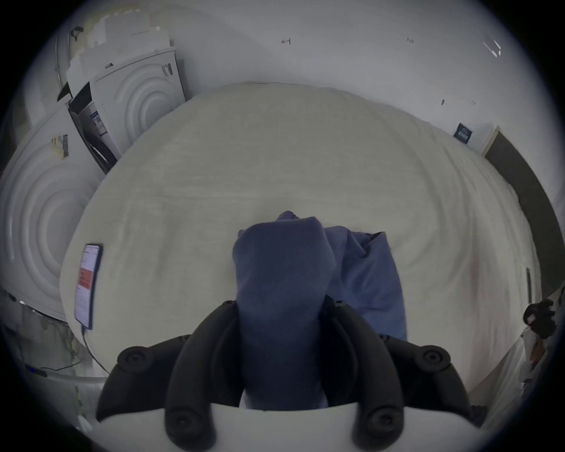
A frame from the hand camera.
From the camera, how far is the point at column 329, row 90?
Answer: 24.0in
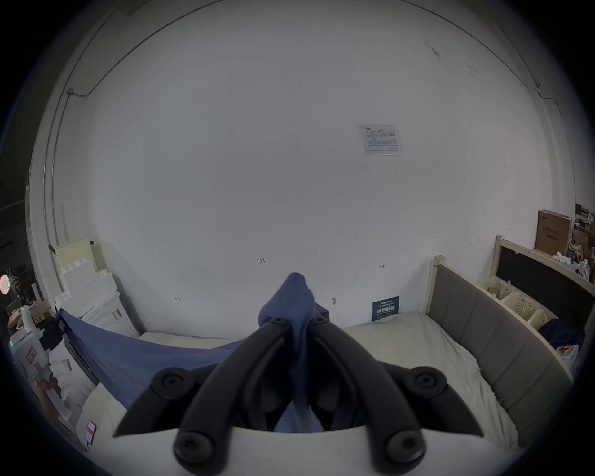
From the camera, how far is the point at column 256, row 165?
Answer: 29.7in
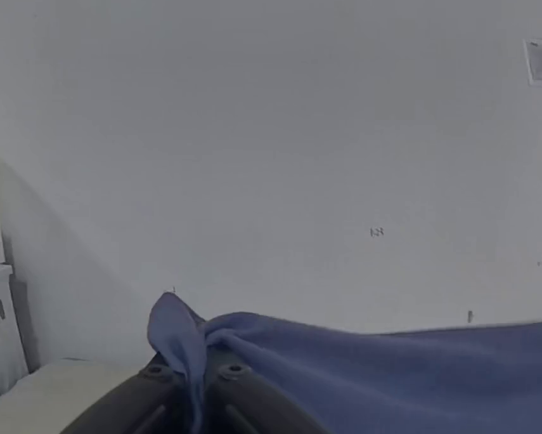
From the camera, how far is the point at column 163, row 252?
Answer: 43.7in
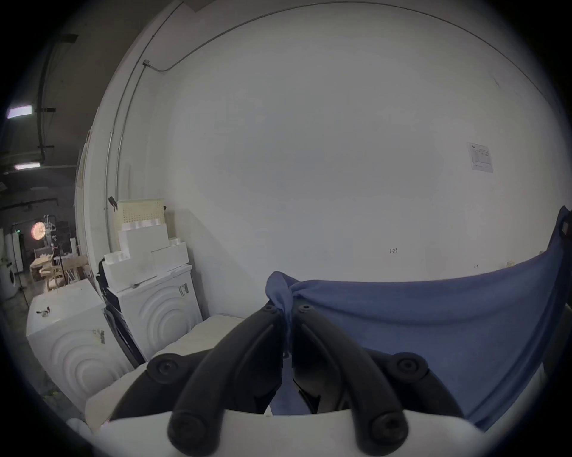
From the camera, how far is the point at column 269, row 330?
Answer: 2.9in
